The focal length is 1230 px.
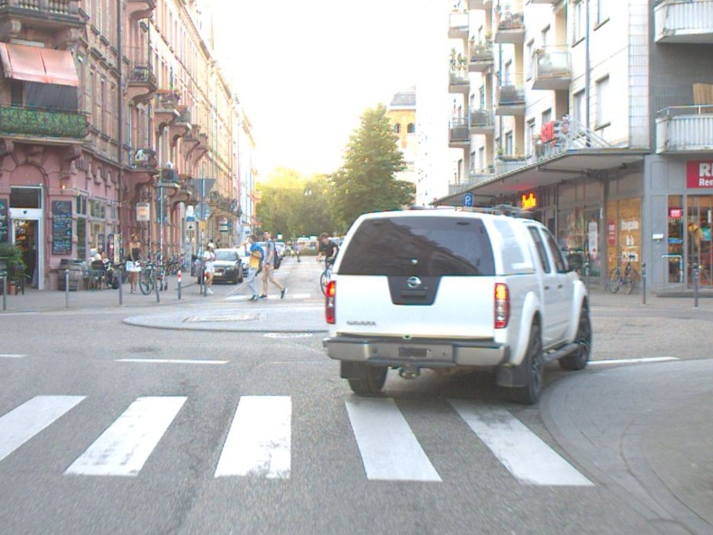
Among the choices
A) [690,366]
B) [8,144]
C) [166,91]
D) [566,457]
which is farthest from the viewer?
[166,91]

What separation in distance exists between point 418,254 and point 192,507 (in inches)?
179

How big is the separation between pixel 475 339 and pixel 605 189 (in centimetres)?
2614

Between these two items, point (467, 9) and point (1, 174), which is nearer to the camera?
point (1, 174)

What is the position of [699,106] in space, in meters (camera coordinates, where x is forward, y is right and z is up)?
(30.90, 8.55, 3.83)

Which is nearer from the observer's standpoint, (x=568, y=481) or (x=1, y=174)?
(x=568, y=481)

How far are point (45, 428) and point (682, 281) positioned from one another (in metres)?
24.6

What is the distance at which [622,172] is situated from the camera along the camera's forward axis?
3460cm

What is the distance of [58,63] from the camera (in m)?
37.7

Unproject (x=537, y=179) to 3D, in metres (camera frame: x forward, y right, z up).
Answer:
(42.89, 6.28, 2.94)

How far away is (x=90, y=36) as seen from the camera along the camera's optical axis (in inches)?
1626

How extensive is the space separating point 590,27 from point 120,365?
81.8 feet

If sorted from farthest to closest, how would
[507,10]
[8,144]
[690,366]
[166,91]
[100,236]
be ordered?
[166,91]
[507,10]
[100,236]
[8,144]
[690,366]

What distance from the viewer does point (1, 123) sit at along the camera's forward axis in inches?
1448

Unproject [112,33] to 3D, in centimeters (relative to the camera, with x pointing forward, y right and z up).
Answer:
(4832, -968, 885)

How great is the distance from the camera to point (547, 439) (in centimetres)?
986

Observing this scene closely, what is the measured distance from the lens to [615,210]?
35504 mm

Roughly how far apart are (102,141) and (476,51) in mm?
18639

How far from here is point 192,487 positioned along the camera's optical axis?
764 cm

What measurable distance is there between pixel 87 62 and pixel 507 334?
3280 cm

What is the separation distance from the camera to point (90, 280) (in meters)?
41.0

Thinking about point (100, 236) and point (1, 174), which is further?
point (100, 236)

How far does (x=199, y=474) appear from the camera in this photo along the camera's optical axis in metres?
8.12
